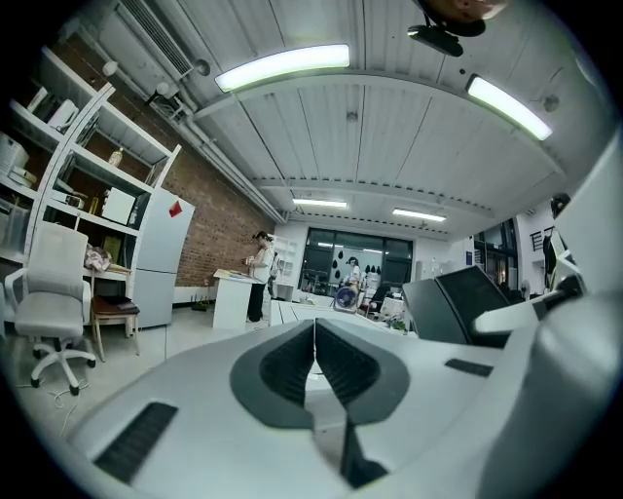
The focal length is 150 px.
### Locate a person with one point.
<260, 273>

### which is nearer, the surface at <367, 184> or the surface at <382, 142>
surface at <382, 142>

